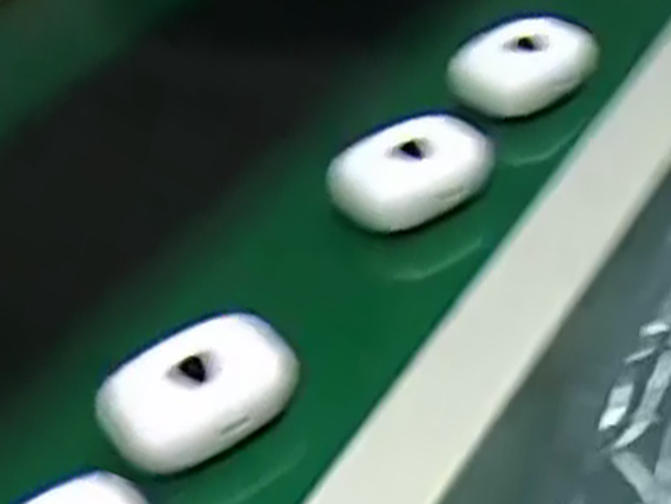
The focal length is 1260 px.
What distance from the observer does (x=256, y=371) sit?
0.448 m

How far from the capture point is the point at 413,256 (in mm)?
550

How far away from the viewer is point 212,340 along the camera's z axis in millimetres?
454

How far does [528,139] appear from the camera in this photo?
597 mm

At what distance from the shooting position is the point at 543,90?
55.6cm

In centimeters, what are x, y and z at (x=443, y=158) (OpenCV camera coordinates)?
(4.5, -3.9, 52.3)

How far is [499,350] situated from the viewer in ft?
1.483

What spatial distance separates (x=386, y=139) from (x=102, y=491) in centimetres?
19.6

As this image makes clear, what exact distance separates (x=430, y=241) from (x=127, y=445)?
6.89 inches

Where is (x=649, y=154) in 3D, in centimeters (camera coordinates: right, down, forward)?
(13.5, -4.2, 53.1)

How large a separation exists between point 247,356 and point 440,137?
13.5cm

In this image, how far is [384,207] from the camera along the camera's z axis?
518mm

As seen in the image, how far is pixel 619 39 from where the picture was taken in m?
0.723

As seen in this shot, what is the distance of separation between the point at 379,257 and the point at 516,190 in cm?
9.2

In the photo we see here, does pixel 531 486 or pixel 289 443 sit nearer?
pixel 531 486

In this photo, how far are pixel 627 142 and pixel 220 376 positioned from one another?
0.205 m

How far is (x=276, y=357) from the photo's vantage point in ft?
1.493

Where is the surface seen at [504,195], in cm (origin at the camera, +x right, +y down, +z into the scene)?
(8.1, -2.7, 60.4)

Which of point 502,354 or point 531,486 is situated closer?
point 531,486

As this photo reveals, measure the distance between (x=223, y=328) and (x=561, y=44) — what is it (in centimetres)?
21.6
